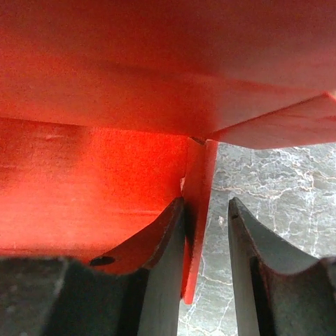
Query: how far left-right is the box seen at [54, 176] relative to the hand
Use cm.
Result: 7.4 cm to the left to line up with the box seen at [54, 176].
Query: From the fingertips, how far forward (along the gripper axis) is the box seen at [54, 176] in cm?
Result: Looks like 0.8 cm.
